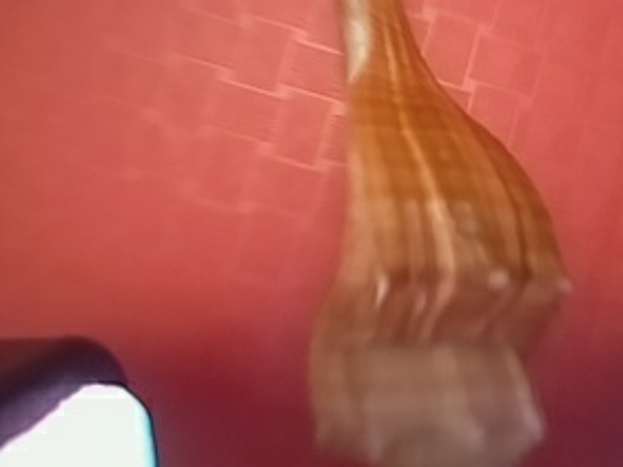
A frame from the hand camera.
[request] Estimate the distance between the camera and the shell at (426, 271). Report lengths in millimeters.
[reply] 96 millimetres
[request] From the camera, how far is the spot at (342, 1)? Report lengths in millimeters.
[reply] 108 millimetres
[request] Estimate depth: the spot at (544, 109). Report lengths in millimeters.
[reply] 110 millimetres
